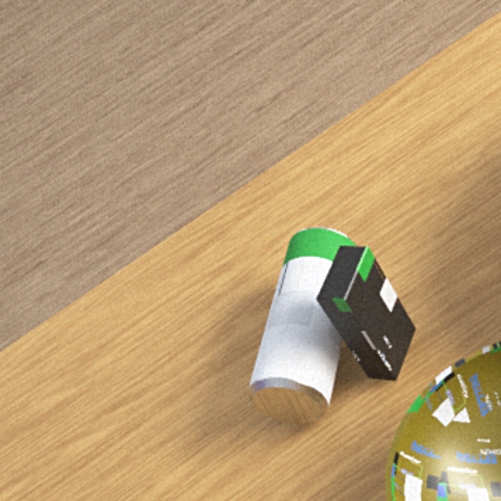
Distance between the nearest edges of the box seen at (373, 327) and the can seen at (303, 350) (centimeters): 1.5
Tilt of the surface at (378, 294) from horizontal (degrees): 90
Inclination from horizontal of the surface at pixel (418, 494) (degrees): 55
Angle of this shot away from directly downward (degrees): 50
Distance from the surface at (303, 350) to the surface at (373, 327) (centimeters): 4.9
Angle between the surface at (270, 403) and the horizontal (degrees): 90
